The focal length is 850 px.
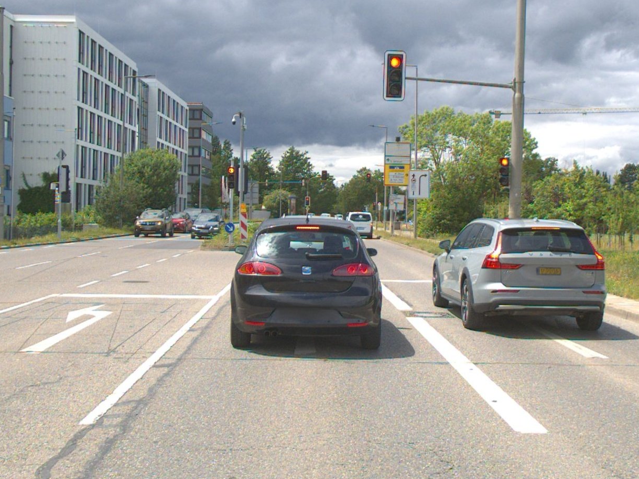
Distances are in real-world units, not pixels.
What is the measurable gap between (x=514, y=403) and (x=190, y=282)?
40.8 ft

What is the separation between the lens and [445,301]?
47.0 ft

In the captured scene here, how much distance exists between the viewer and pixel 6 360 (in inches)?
346

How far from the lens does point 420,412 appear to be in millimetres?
6760

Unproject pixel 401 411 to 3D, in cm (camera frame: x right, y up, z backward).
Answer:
(65, -131, -677)

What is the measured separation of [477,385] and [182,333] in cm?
448

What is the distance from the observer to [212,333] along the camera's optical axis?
1097 centimetres

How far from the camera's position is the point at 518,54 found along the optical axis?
25408 mm

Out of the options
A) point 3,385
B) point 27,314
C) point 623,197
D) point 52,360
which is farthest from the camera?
point 623,197

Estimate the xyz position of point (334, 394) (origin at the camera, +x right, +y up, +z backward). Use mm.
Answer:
(124, -1244, -7178)

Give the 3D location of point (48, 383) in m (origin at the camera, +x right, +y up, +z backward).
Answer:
(-2.41, -1.22, -7.60)

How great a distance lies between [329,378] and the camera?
8109mm

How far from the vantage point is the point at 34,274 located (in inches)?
826

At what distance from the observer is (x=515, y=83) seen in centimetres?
2552

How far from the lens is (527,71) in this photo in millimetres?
25481

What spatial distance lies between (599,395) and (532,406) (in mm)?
792

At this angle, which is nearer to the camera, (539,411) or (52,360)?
(539,411)

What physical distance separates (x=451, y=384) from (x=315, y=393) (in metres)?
1.36

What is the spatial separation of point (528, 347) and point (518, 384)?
2.31m

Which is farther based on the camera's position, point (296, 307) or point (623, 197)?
point (623, 197)

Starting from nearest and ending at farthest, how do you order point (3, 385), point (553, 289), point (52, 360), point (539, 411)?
point (539, 411) < point (3, 385) < point (52, 360) < point (553, 289)

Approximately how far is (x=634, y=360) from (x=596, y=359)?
40 centimetres

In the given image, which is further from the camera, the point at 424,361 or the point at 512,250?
the point at 512,250
